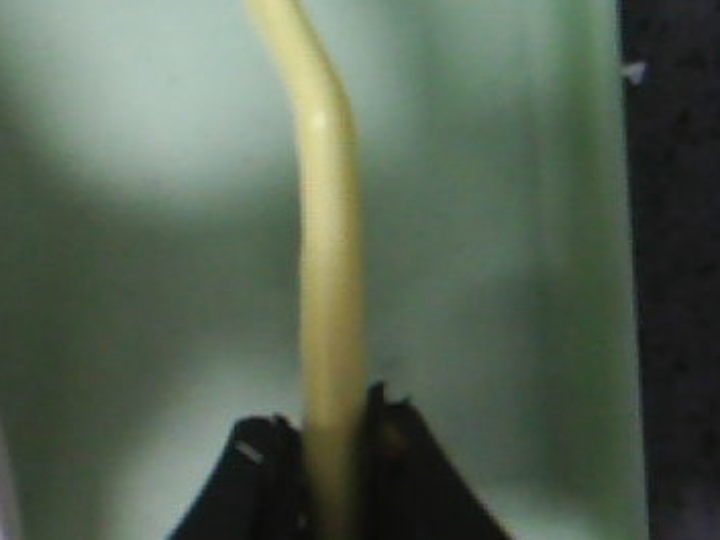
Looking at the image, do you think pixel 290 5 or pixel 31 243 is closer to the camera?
pixel 290 5

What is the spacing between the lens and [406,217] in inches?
5.49

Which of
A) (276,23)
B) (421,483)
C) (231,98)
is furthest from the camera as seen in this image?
(231,98)

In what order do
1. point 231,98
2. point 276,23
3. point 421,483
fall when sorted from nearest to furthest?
point 421,483
point 276,23
point 231,98

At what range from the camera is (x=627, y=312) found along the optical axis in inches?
5.52

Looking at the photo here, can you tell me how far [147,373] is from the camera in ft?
0.48

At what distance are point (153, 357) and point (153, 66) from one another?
0.136 feet

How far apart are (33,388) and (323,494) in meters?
0.06

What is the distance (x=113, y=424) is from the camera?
0.481ft

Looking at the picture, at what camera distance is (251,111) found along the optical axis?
137 mm

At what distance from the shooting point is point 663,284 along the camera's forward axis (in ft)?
0.47

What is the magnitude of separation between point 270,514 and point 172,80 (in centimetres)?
6.8

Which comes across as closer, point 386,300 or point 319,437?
point 319,437

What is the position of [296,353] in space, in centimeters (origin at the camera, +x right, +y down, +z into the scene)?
(-0.9, 1.2, 14.4)

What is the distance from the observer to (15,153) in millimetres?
138

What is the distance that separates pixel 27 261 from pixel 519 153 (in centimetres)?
7.1

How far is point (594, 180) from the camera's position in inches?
5.39

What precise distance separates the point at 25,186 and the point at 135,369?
3.1 cm

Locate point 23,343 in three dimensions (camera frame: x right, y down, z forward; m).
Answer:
(-0.049, 0.011, 0.144)

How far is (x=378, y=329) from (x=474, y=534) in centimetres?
5.8

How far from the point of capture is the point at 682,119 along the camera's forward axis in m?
0.14

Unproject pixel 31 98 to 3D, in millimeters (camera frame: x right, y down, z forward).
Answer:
(-46, -24, 137)

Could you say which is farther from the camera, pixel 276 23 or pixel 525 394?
pixel 525 394
